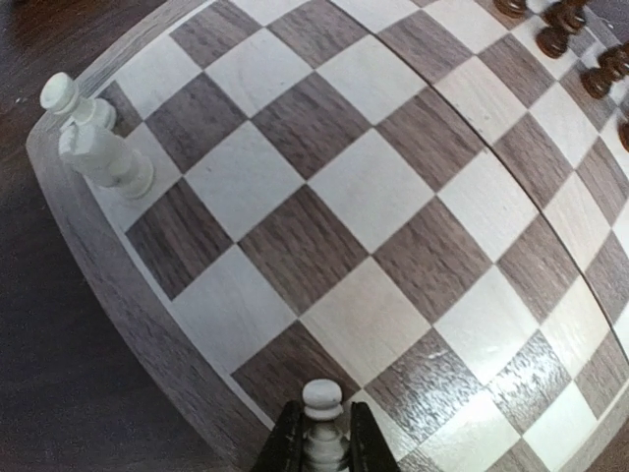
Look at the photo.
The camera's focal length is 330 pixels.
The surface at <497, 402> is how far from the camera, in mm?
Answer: It's 97 mm away.
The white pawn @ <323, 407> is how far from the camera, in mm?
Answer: It's 85 mm away.
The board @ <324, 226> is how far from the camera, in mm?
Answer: It's 103 mm away.
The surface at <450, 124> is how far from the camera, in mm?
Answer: It's 106 mm away.
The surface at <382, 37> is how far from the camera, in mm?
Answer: It's 109 mm away.
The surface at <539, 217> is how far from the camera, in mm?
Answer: It's 103 mm away.
